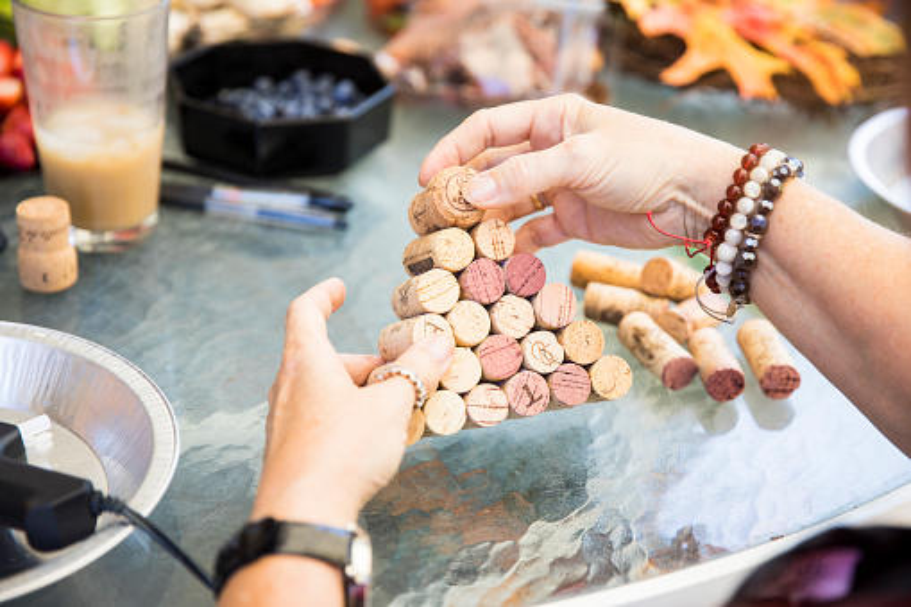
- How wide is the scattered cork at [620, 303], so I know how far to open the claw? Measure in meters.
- 0.020 meters
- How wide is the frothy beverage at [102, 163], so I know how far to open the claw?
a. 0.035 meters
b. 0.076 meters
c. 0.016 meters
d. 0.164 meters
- b
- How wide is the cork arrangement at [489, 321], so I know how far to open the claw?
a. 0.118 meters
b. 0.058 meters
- a
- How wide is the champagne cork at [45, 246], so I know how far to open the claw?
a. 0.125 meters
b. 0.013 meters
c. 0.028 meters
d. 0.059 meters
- c
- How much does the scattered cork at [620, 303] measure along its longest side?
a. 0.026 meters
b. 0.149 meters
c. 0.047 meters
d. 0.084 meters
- c
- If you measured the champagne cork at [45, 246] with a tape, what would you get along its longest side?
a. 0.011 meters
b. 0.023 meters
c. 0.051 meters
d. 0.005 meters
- c
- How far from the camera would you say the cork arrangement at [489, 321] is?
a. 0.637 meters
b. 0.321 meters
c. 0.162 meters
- a
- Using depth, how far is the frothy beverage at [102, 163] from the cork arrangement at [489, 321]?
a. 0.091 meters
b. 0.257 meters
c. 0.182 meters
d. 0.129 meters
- b
